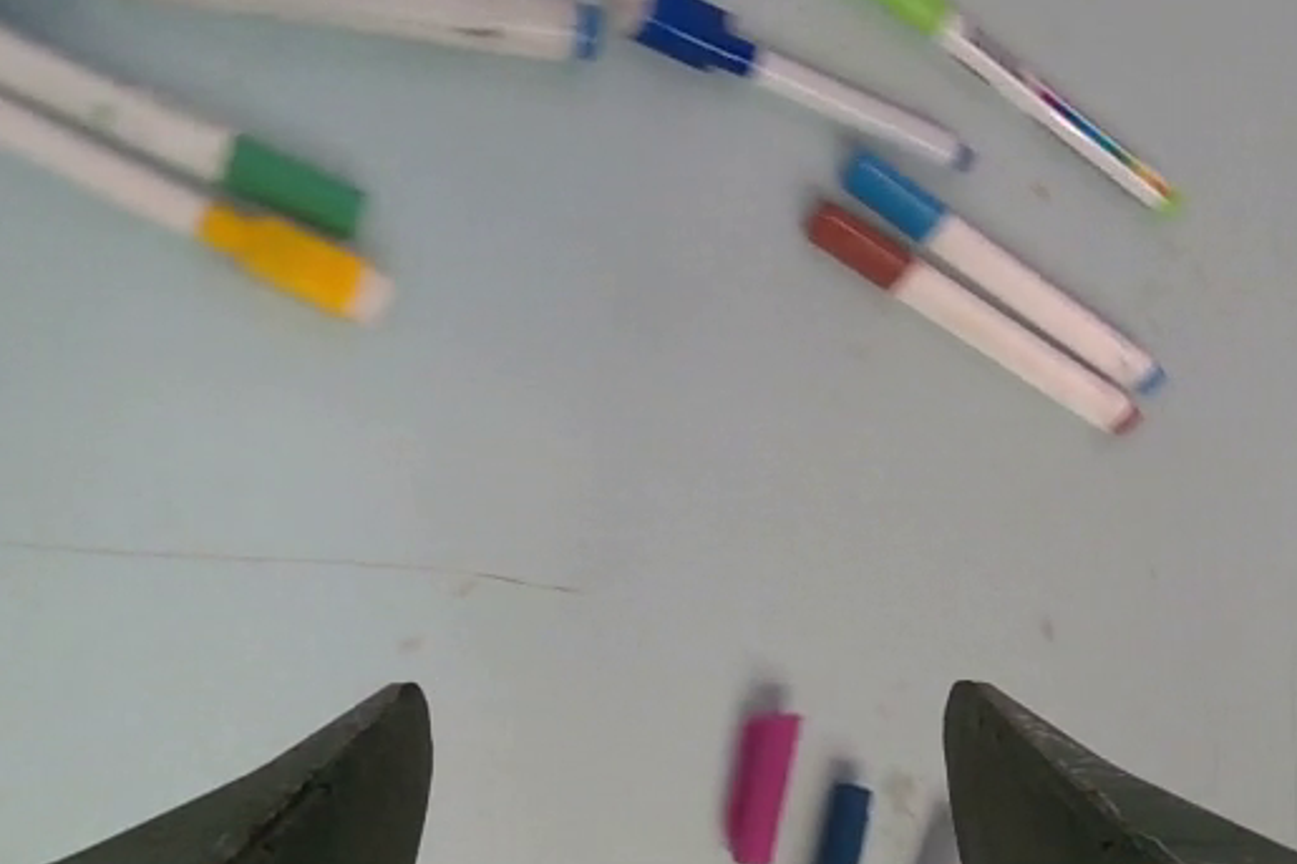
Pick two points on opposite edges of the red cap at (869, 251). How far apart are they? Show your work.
Physical span ≈ 3.0 cm
Endpoints: (811, 214), (903, 273)
Span in pixels = sqrt((903 - 811)^2 + (273 - 214)^2) = 109 px
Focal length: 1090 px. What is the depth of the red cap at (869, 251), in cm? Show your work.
Depth = focal length * physical span / span in pixels = 1090 * 3.0 / 109 = 30.0 cm
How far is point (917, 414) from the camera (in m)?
0.316
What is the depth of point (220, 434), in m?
0.242
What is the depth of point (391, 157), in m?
0.257
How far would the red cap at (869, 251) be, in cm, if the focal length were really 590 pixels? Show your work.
Depth = focal length * physical span / span in pixels = 590 * 3.0 / 109 = 16.2 cm
